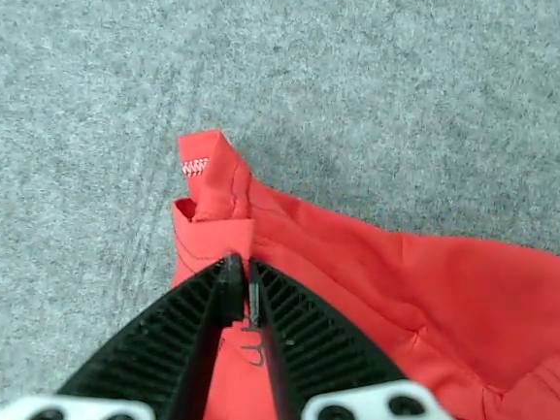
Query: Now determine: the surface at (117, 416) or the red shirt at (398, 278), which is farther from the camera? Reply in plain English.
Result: I'd go with the red shirt at (398, 278).
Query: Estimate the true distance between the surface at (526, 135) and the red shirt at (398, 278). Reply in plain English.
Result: I'd say 11.7 cm.
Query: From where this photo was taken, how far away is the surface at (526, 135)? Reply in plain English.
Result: Maybe 24.8 cm.
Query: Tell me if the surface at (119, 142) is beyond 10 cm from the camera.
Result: Yes
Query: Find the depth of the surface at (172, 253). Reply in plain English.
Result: Somewhere near 23.5 cm.
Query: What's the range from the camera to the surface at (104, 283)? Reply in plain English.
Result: Approximately 23.2 cm.
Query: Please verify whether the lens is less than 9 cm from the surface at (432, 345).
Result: No
